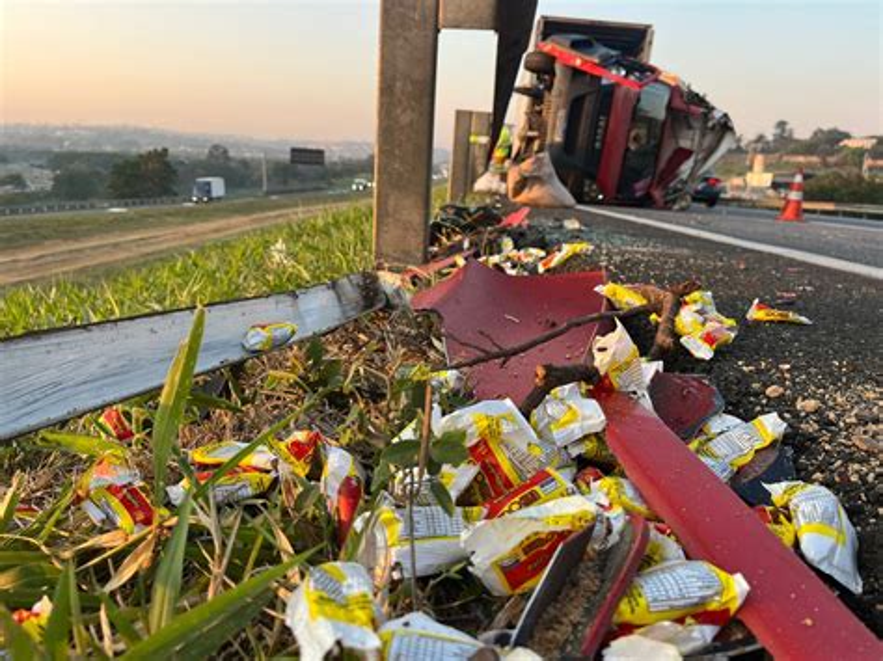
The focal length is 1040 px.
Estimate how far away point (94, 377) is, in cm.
105.2
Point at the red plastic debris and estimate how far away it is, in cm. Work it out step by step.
Position in the image: (513, 323)
Edges: (414, 308), (608, 324)
Size in the image = √((608 - 414)² + (324 - 308)²) = 195 px
Real size ≈ 26.5 cm
Depth = focal length × real size / size in the image = 1040 × 26.5 / 195 = 141.3 cm
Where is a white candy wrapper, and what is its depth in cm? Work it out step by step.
Position in the image: (500, 445)
Edges: (451, 414), (556, 466)
Size in the image = √((556 - 451)² + (466 - 414)²) = 117 px
Real size ≈ 11.0 cm
Depth = focal length × real size / size in the image = 1040 × 11.0 / 117 = 97.8 cm
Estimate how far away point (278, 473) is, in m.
0.97
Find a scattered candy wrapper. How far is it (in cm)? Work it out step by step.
Position in the image: (524, 542)
Edges: (474, 572), (591, 503)
Size in the image = √((591 - 474)² + (572 - 503)²) = 136 px
Real size ≈ 10.8 cm
Depth = focal length × real size / size in the image = 1040 × 10.8 / 136 = 82.6 cm
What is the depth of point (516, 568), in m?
0.82
